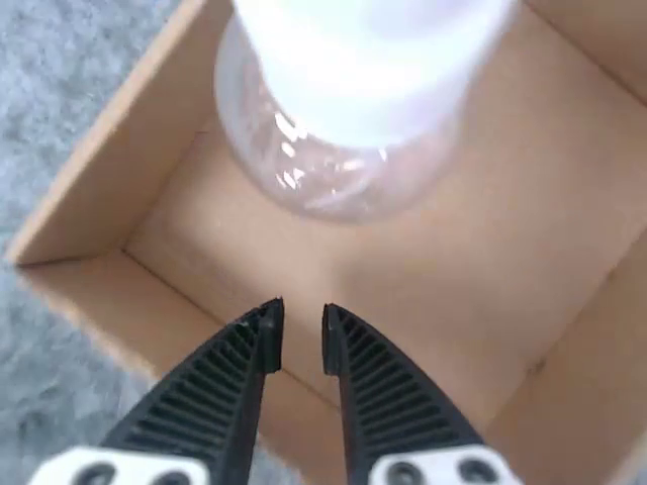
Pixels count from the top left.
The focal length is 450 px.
Question: Looking from the camera, how much further away is the point at (25, 109) than the point at (108, 181)? Measure in m. Number only.
Answer: 0.036

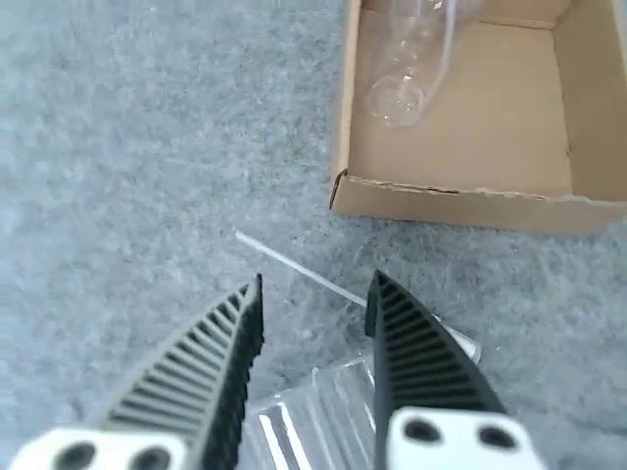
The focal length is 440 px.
Question: Looking from the camera, how much further away is the point at (47, 173) than the box wall at pixel (469, 207)? Measure in m. Number only.
Answer: 0.048

